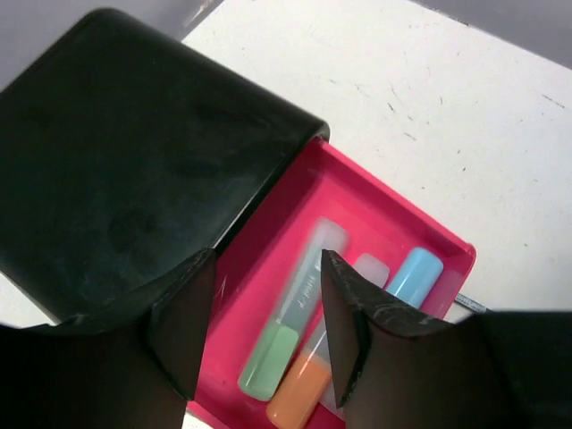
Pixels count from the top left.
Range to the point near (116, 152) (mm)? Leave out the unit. 207
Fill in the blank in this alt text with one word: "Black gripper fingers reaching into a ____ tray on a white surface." Pink
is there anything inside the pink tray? Yes, a few tube-like items.
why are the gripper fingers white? They aren't, they're black.
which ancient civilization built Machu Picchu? The Inca.
